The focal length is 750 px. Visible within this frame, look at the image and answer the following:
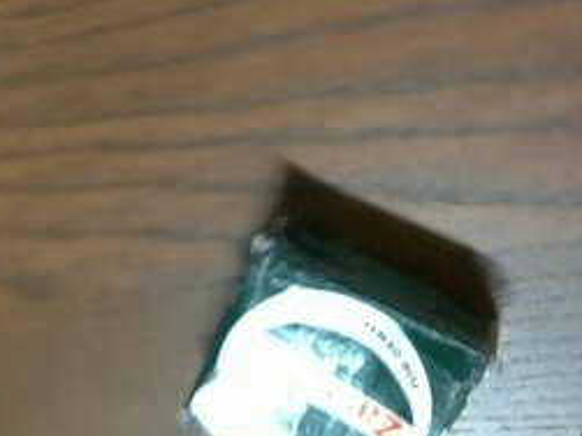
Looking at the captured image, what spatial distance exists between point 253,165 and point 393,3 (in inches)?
2.14

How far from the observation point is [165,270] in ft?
0.735

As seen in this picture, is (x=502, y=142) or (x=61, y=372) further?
(x=61, y=372)

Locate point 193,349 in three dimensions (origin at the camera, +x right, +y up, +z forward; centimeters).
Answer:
(-3.0, -4.0, 22.9)

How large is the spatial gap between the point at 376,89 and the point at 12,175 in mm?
114

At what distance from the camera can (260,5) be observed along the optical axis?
7.77 inches

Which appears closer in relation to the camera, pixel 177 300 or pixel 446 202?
pixel 446 202

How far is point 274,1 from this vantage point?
0.196 m

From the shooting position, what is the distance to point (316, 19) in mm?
195

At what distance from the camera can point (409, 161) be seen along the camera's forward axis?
199 mm

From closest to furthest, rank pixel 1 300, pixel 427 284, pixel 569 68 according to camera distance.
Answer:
pixel 569 68 < pixel 427 284 < pixel 1 300

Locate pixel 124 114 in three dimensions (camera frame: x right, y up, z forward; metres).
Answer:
(-0.048, 0.030, 0.213)

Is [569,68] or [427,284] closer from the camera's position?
[569,68]

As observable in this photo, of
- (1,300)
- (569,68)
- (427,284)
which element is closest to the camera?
(569,68)

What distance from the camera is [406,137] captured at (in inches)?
7.79

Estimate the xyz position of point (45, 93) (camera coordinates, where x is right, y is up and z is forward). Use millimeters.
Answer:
(-73, 37, 218)

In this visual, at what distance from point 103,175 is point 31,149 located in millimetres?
25

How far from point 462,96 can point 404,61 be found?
0.053 feet

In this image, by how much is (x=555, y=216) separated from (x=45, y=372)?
6.45 inches

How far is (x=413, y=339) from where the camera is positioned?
0.605 ft

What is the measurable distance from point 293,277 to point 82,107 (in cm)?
8.2

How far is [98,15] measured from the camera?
20.7cm

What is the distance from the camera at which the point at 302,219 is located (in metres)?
0.209
